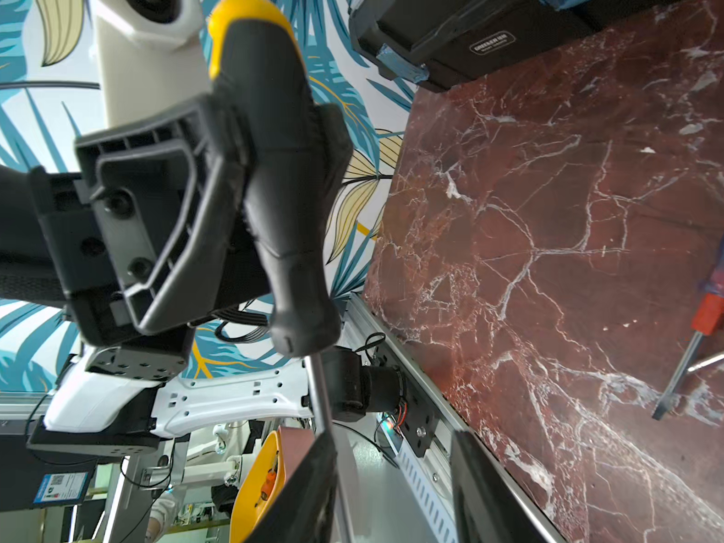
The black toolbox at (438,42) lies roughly 16.1 in from the fingertips.
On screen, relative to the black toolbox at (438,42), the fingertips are lower.
